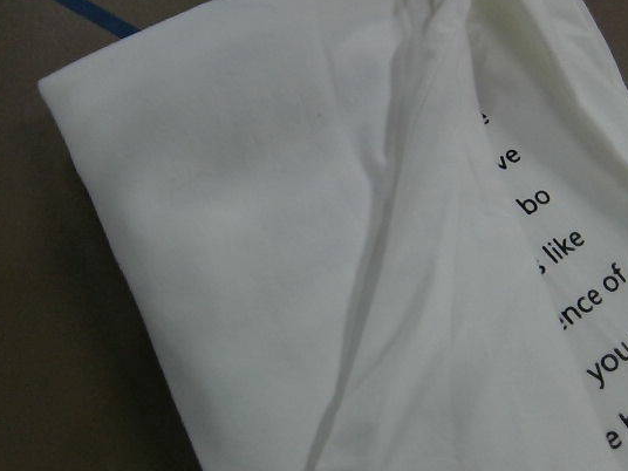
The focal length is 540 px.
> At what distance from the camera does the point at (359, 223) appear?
21.2 cm
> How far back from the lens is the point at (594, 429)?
20.1 cm
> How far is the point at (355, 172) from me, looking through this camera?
21.8 cm
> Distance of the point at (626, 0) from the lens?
32.2 cm
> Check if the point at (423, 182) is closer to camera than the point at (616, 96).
yes
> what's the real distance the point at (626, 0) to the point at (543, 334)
23.1 cm
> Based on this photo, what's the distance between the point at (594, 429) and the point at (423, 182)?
11.2 cm
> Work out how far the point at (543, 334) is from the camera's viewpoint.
21.2 cm
